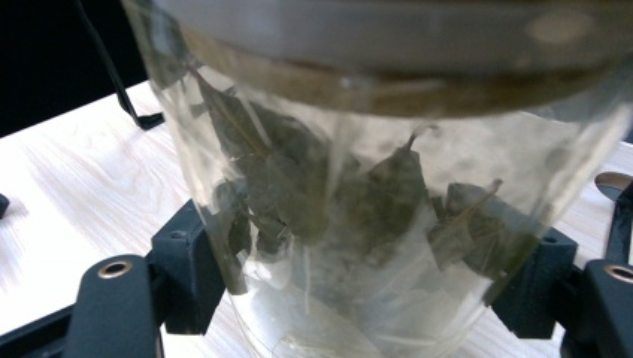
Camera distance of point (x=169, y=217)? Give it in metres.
0.276 m.

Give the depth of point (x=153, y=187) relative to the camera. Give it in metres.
0.303 m.

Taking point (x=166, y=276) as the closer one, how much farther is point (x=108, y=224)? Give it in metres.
0.205 m.

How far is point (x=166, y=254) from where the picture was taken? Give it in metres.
0.068 m.

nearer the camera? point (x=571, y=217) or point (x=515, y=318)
Point (x=515, y=318).

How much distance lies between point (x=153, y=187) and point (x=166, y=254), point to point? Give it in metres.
0.265 m.

